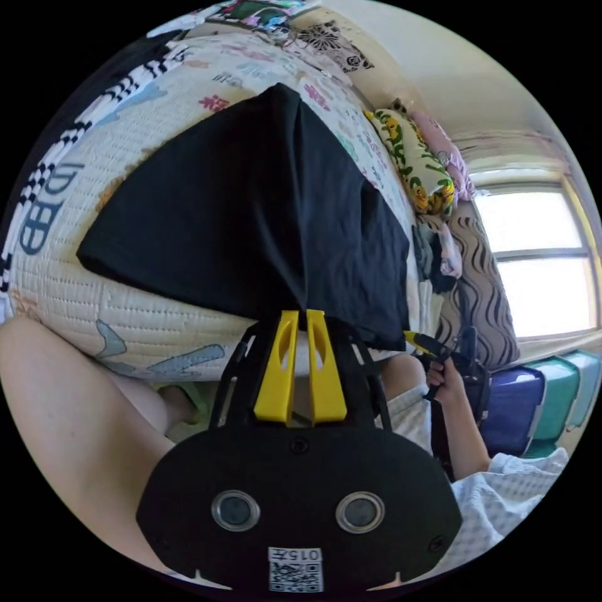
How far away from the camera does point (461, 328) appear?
86.0 cm

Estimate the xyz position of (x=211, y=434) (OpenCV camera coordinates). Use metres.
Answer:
(-0.033, 0.044, 0.047)

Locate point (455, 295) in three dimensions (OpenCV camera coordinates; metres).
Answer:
(0.991, -0.078, 0.905)

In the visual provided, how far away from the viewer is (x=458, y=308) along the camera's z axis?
88.8 centimetres

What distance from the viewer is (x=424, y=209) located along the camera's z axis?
1062mm

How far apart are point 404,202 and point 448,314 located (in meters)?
0.749

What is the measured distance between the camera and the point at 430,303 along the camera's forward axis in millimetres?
801

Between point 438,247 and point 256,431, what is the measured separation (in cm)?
112.7

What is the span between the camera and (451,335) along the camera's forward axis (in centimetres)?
87.7

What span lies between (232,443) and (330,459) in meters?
0.032

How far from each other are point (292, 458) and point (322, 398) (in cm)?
2.8

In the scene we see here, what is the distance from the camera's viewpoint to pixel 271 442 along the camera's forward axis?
0.046 metres

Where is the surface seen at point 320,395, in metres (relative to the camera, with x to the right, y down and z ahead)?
(0.006, 0.036, 0.067)

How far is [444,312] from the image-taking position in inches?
36.12

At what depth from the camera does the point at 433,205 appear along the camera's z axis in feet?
3.421

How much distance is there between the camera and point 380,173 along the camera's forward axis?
537 millimetres
